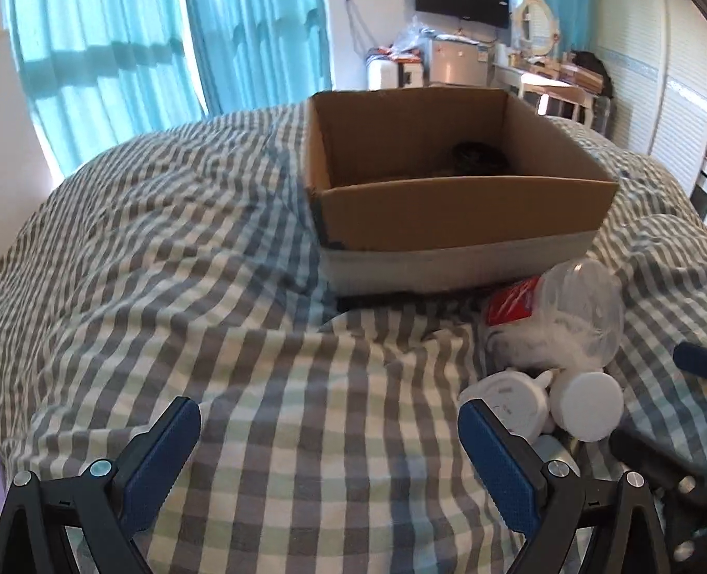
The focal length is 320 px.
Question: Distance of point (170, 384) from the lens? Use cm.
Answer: About 11.9 cm from the camera.

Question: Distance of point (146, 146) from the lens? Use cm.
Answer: About 36.9 cm from the camera.

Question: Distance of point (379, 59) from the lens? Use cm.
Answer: About 157.8 cm from the camera.

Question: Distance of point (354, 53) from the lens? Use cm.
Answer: About 176.6 cm from the camera.

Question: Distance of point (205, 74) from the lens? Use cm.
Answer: About 168.1 cm from the camera.

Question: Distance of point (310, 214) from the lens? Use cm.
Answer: About 17.4 cm from the camera.

